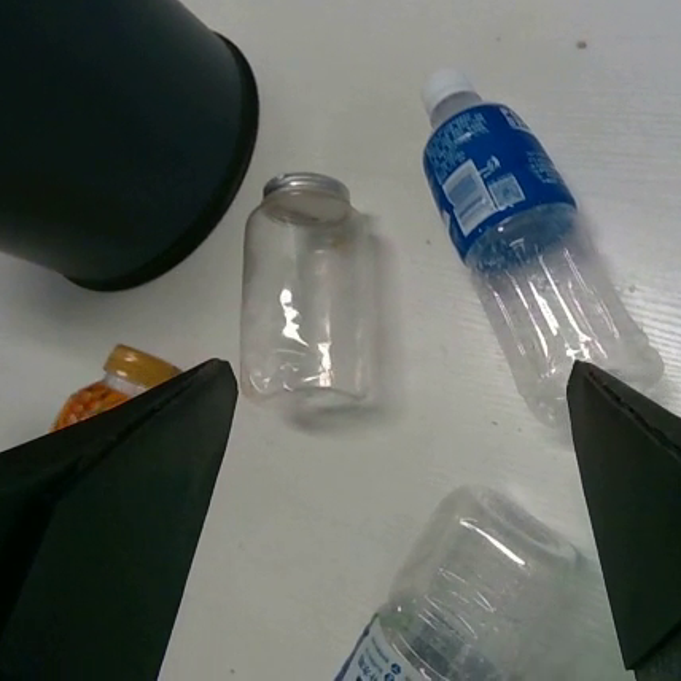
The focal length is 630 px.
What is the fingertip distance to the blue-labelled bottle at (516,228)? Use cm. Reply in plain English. My estimate: 16.5 cm.
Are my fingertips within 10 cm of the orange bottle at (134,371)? no
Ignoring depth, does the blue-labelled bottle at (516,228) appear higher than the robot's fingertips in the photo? Yes.
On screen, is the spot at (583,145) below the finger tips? No.
